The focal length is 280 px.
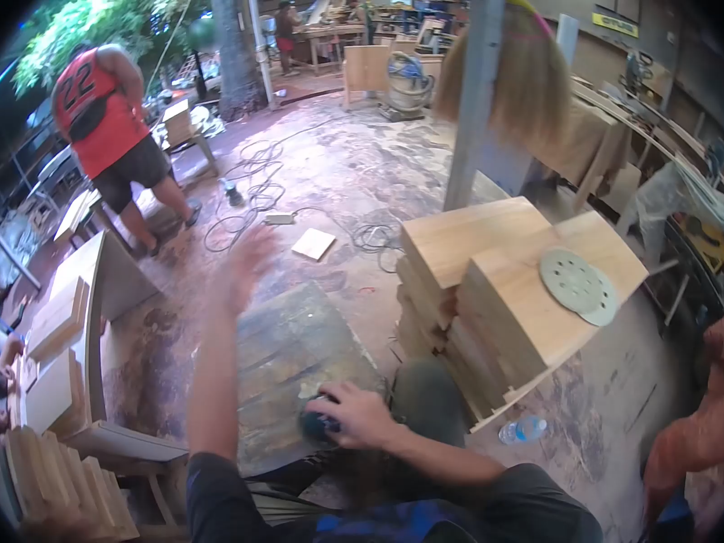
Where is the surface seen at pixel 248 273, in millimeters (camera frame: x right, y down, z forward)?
(-187, 2, 432)

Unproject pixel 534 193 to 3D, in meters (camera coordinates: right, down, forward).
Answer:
(1.290, -0.600, 1.744)

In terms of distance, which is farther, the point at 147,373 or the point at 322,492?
the point at 147,373

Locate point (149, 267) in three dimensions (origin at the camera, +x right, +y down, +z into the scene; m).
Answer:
(-1.447, -0.046, 1.492)

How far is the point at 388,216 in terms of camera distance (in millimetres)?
1573

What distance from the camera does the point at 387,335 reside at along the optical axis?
1110 mm

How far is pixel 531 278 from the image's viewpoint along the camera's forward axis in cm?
35.1

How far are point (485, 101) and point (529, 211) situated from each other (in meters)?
0.315

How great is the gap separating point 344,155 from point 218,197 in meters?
1.056

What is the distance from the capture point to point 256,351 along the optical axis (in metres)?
0.692

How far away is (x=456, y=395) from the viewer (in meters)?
0.542

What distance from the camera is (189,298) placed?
4.134ft

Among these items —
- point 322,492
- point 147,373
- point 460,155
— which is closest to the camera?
point 460,155

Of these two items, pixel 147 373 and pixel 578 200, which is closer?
pixel 147 373

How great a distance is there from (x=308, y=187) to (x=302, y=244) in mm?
618

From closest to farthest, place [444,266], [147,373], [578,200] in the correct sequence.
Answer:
[444,266] < [147,373] < [578,200]

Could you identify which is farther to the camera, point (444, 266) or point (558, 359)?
point (444, 266)

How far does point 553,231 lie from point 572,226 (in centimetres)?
6.1

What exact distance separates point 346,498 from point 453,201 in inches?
39.65

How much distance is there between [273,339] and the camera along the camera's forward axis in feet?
2.343

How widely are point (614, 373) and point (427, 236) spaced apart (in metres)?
1.391

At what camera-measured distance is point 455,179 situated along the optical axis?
668 millimetres

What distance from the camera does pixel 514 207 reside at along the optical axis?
0.639 m
